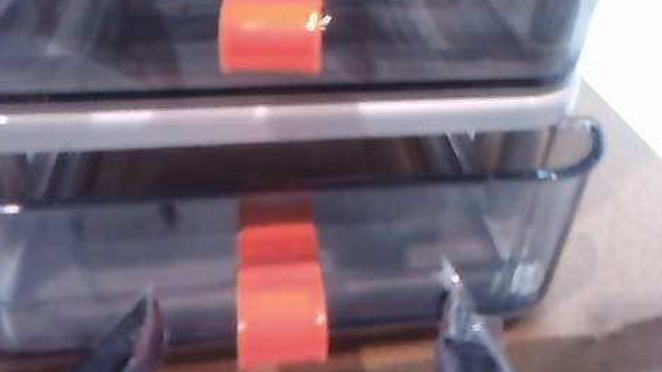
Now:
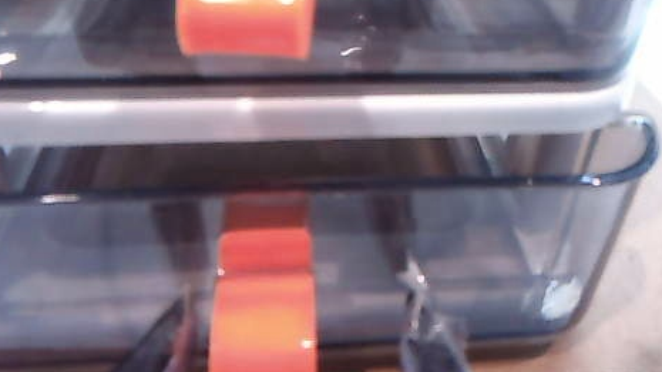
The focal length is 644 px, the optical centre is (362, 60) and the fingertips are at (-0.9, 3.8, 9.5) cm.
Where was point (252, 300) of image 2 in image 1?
[269, 287]
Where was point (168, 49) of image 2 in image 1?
[195, 66]
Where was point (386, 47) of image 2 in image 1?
[377, 62]
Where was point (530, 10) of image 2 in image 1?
[491, 24]
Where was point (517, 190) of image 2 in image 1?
[486, 185]
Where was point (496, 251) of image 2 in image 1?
[468, 239]
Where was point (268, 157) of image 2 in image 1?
[258, 158]
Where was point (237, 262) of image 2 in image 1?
[254, 254]
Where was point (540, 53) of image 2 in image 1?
[501, 63]
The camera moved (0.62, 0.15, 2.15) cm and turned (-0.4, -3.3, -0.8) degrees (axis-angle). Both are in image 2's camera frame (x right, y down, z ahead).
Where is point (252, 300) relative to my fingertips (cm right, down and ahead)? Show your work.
In image 1: (269, 287)
Lens distortion: small
Without the rotation = (269, 287) rotated by (0.4, 3.3, 0.8) degrees = (304, 279)
Disparity in x = 304 − 252 = 52 px
Pixels from centre = 304 − 362 = -58 px
Depth = (focal length × move right − pixels from centre × move ahead) ÷ disparity = (644 × 0.62 − (-58) × 2.15) ÷ 52 = (399.28 − (-124.7)) ÷ 52 = 523.98 ÷ 52 = 10.1 cm
Right of the camera = (x − centre x) × depth ÷ focal length = (252 − 362) × 10.1 ÷ 644 = -1.7 cm
Down from the camera = (y − centre y) × depth ÷ focal length = (300 − 60) × 10.1 ÷ 644 = 3.8 cm
Offset = (right, down, depth) − fingertips = (-1.7, 3.8, 10.1) − (-0.9, 3.8, 9.5) = (-0.8, 0.0, 0.6) cm
Between the fingers? maybe
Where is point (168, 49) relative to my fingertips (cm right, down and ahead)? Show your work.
In image 1: (195, 66)
Lens distortion: small
Without the rotation = (195, 66) rotated by (0.4, 3.3, 0.8) degrees = (234, 59)
Disparity in x = 234 − 168 = 66 px
Pixels from centre = 234 − 362 = -128 px
Depth = (focal length × move right − pixels from centre × move ahead) ÷ disparity = (644 × 0.62 − (-128) × 2.15) ÷ 66 = (399.28 − (-275.2)) ÷ 66 = 674.48 ÷ 66 = 10.2 cm
Right of the camera = (x − centre x) × depth ÷ focal length = (168 − 362) × 10.2 ÷ 644 = -3.1 cm
Down from the camera = (y − centre y) × depth ÷ focal length = (49 − 60) × 10.2 ÷ 644 = -0.2 cm
Offset = (right, down, depth) − fingertips = (-3.1, -0.2, 10.2) − (-0.9, 3.8, 9.5) = (-2.2, -4.0, 0.7) cm
Between the fingers? no
